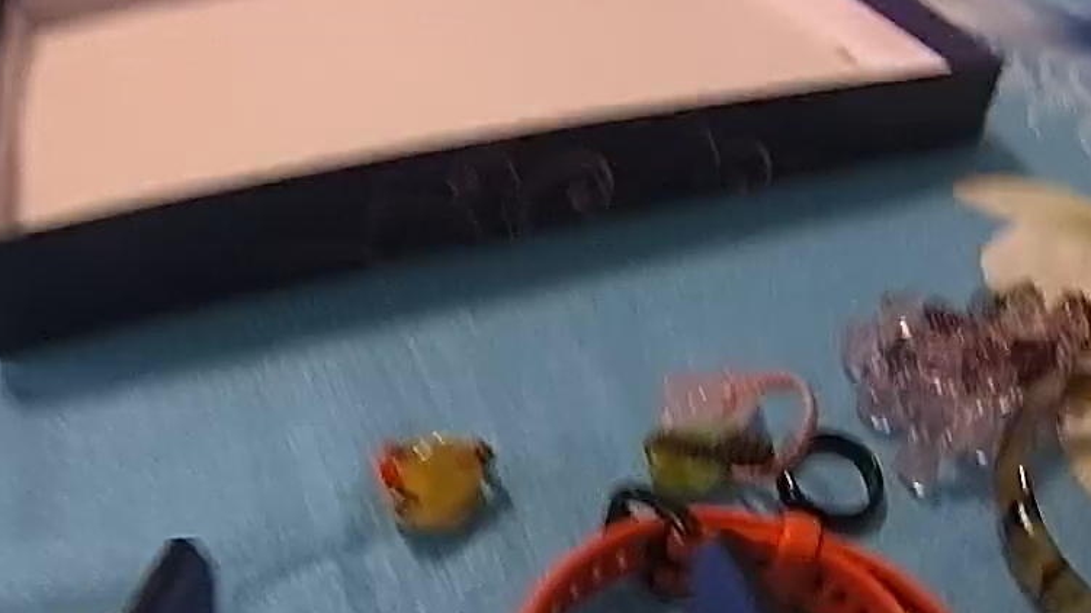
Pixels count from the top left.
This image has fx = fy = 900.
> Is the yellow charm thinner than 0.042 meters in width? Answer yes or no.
yes
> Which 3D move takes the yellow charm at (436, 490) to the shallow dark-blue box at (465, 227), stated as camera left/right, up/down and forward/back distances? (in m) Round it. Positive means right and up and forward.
+0.01, +0.05, +0.05
